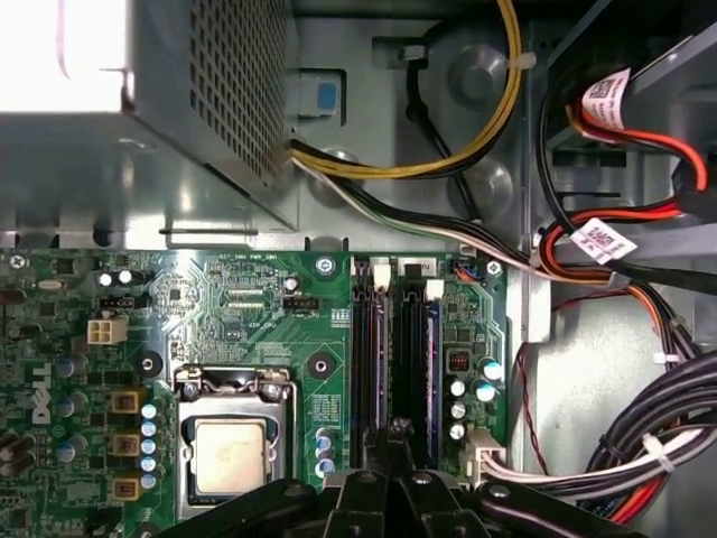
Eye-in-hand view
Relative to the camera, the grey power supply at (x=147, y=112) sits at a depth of 5.5 cm.
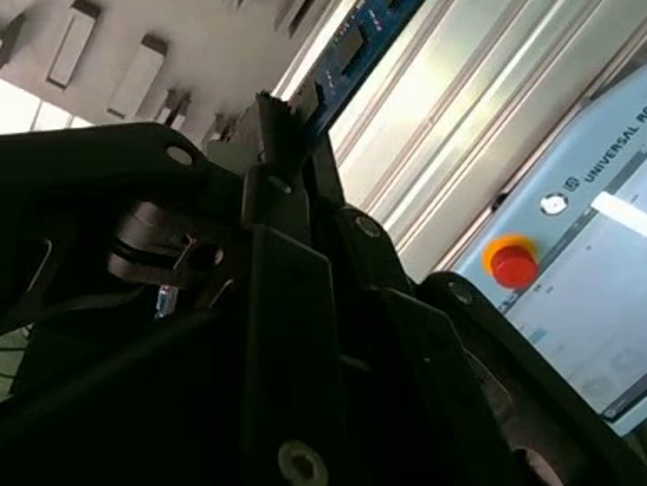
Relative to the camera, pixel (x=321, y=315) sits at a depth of 9.3 cm.
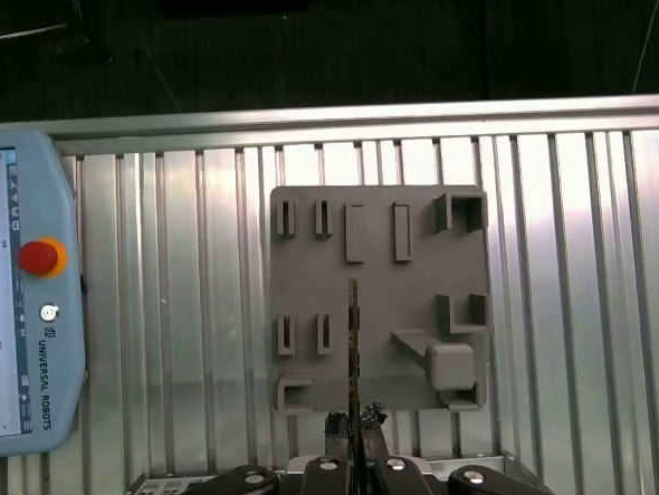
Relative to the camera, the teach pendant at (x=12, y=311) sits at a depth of 39.4 cm.
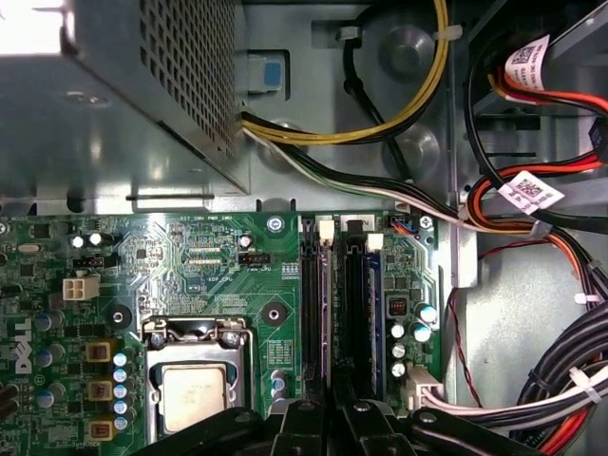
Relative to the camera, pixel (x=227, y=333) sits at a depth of 17.8 cm.
